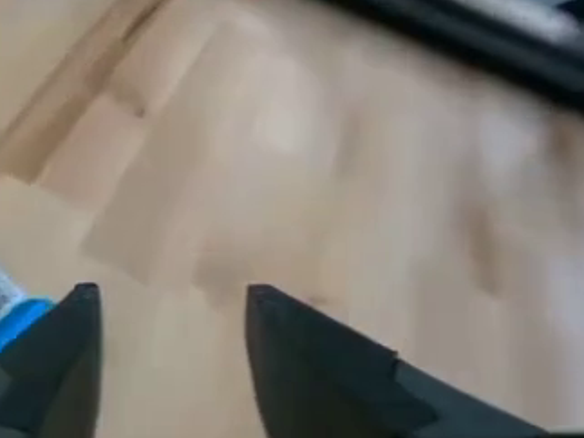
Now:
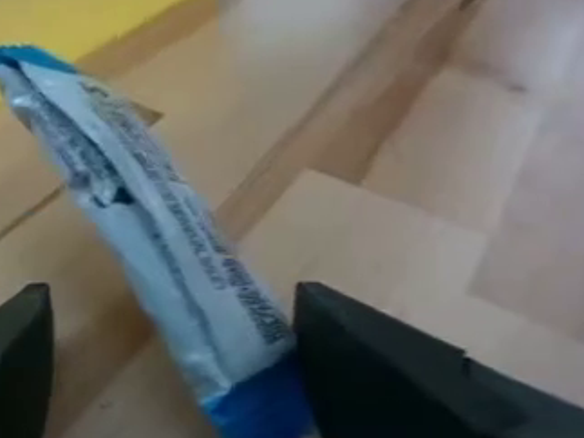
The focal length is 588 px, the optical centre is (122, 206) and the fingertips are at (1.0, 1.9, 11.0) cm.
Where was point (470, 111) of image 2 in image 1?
[109, 129]
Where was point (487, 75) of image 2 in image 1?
[127, 100]
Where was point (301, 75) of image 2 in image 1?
[9, 91]
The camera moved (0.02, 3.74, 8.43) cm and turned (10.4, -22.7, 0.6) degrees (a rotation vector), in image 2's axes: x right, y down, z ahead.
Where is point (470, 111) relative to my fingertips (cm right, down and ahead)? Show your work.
In image 1: (109, 129)
Lens distortion: small
Without the rotation = (109, 129) rotated by (-10.4, 22.7, -0.6) degrees = (352, 235)
Parallax in y = 235 - 111 = 124 px
Pixels from centre = 235 - 206 = 29 px
Depth = (focal length · move down - pixels from centre · move ahead) / parallax = (588 · 3.74 - 29 · 8.43) / 124 = (2199.12 - 244.47) / 124 = 1954.65 / 124 = 15.8 cm
Right of the camera ≈ 9.5 cm
Down from the camera ≈ -2.6 cm
Offset = (right, down, depth) - fingertips = (9.5, -2.6, 15.8) - (1.0, 1.9, 11.0) = (8.5, -4.5, 4.8) cm
Is that point where the fingertips would close? no
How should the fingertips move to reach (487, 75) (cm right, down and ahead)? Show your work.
In image 1: (127, 100)
Lens distortion: small
Without the rotation = (127, 100) rotated by (-10.4, 22.7, -0.6) degrees = (372, 204)
Parallax in y = 204 - 75 = 129 px
Pixels from centre = 204 - 206 = -2 px
Depth = (focal length · move down - pixels from centre · move ahead) / parallax = (588 · 3.74 - (-2) · 8.43) / 129 = (2199.12 - (-16.86)) / 129 = 2215.98 / 129 = 17.2 cm
Right of the camera = (x - centre x) · depth / focal length = (487 - 122) · 17.2 / 588 = 10.7 cm
Down from the camera = (y - centre y) · depth / focal length = (75 - 206) · 17.2 / 588 = -3.8 cm
Offset = (right, down, depth) - fingertips = (10.7, -3.8, 17.2) - (1.0, 1.9, 11.0) = (9.7, -5.7, 6.2) cm
Is that point where the fingertips would close? no
